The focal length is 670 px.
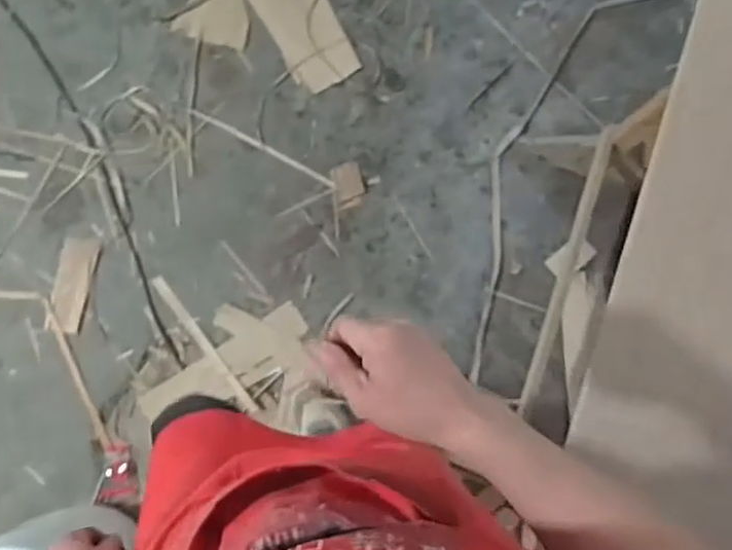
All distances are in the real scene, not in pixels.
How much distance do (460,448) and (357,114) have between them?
1.21m

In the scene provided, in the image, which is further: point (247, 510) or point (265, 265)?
point (265, 265)

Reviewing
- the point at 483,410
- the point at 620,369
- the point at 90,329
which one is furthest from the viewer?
the point at 90,329

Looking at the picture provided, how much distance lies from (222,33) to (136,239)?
21.88 inches

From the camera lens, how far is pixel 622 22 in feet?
5.11

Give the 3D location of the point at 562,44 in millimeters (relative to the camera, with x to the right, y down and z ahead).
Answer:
(486, -576, 1663)

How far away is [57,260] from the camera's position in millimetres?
1537

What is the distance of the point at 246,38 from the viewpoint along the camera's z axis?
1.62 m

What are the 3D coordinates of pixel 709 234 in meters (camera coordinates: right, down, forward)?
(0.394, -0.049, 0.795)

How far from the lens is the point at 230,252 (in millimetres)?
1560

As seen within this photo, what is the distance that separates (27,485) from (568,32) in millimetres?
1685

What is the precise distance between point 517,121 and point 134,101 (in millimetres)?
937

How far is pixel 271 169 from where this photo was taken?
1569mm

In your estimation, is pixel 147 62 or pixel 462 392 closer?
pixel 462 392

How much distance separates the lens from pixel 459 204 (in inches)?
62.52

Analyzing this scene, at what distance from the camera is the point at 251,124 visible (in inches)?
62.19

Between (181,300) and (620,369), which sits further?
(181,300)

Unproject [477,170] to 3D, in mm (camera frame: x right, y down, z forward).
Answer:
(261, -252, 1592)

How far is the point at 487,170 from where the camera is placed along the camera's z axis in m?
1.59

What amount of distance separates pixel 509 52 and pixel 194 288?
0.94 meters

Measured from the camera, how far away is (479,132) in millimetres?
1611

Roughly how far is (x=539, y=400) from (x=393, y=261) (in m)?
0.44

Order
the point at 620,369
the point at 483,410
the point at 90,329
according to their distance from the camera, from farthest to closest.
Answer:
the point at 90,329
the point at 620,369
the point at 483,410
